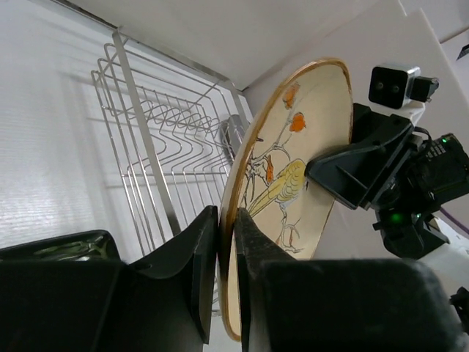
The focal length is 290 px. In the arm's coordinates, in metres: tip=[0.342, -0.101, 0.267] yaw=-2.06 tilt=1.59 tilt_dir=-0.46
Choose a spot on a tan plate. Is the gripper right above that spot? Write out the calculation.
Tan plate: at (305, 120)
Going straight down, the gripper lands at: (18, 308)
Error right in the picture ~ 0.035 m
Error up in the picture ~ 0.079 m
Picture right, in the arm's axes = (cos(yaw), sin(yaw)) = (cos(-2.06), sin(-2.06)) = (-0.470, -0.883)
Picture up, in the arm's axes = (-sin(yaw), cos(yaw)) = (0.883, -0.470)
Move = error right * picture right + error up * picture up = 0.035 * (-0.470, -0.883) + 0.079 * (0.883, -0.470) = (0.053, -0.068) m
Goal = tip + move = (0.342, -0.101) + (0.053, -0.068) = (0.395, -0.169) m
Length of the move = sqrt(0.053**2 + (-0.068)**2) = 0.086 m
Lined up (within 0.02 m)? 0.086 >= 0.02, so no
